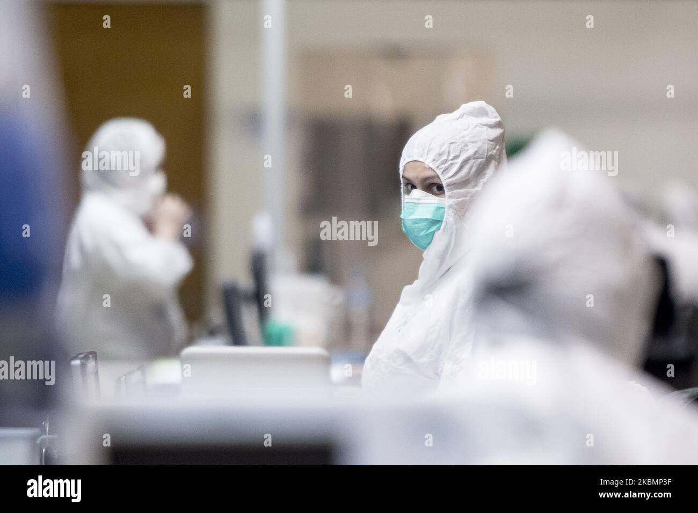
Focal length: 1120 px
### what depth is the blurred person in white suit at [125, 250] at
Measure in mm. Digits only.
2965

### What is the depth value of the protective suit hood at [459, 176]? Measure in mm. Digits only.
2094

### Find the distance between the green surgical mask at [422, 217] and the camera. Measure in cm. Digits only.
213.0

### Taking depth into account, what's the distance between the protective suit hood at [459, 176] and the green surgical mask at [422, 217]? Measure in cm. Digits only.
10.7

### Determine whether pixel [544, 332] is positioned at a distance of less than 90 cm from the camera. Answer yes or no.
No

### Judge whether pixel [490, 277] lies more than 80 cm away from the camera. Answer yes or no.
Yes

